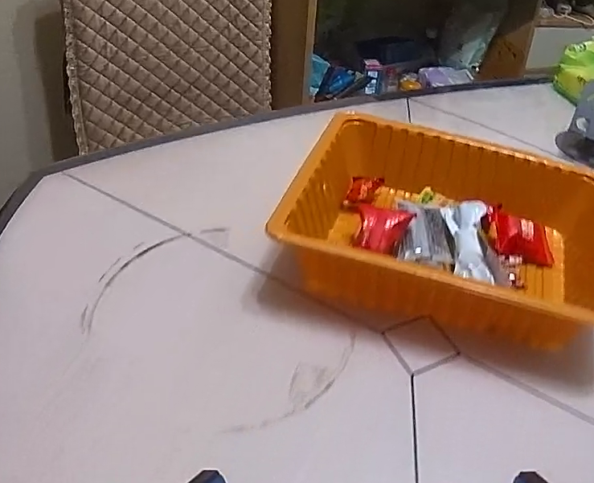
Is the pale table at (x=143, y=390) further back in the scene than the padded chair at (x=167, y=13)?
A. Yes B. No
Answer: B
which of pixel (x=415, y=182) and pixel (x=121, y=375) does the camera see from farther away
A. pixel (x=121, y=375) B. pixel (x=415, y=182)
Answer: B
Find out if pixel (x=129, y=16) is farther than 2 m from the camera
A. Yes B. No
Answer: B
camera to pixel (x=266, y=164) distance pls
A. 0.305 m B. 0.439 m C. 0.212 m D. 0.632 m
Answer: D
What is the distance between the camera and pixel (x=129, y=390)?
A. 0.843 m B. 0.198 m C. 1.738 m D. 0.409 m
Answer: D
